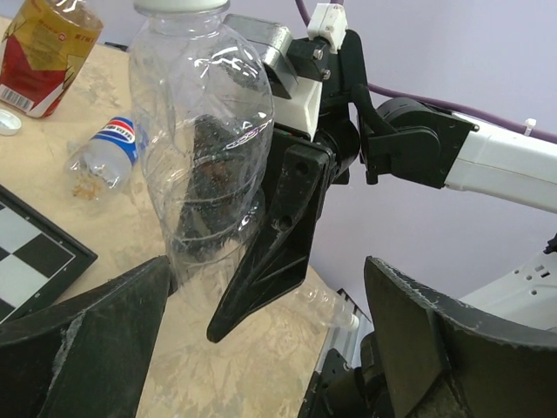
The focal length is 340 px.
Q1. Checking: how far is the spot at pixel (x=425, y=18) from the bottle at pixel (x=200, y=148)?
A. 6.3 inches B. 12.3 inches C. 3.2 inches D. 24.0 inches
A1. D

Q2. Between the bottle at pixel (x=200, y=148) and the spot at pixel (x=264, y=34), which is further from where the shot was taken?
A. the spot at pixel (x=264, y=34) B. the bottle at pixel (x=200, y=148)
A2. A

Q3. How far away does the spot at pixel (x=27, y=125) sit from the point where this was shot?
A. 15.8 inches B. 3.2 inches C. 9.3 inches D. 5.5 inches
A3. A

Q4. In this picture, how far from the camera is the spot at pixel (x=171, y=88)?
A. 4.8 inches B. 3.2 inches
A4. A

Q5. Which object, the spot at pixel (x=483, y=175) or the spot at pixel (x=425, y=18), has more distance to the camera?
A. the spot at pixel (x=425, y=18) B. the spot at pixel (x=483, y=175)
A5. A

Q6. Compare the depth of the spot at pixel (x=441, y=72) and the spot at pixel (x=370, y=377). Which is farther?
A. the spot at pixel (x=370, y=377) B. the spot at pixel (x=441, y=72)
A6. B

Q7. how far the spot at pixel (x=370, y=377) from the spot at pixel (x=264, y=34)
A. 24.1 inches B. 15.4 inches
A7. B

